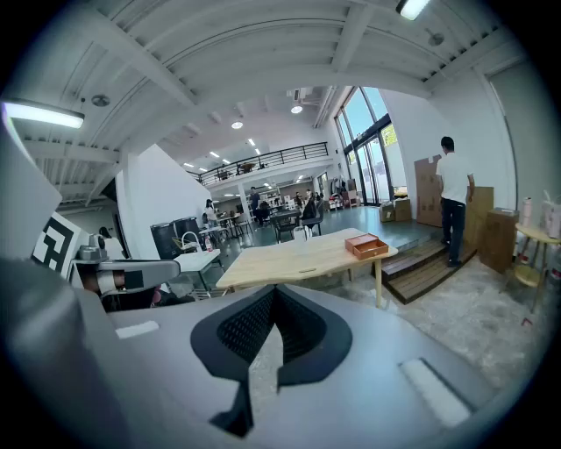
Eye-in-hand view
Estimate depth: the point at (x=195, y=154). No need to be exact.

Approximately 6.3 m

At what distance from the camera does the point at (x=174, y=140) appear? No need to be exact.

Approximately 5.4 m

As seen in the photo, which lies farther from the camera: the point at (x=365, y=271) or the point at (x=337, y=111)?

The point at (x=337, y=111)

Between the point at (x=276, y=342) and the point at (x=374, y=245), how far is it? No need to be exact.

Approximately 1.2 m

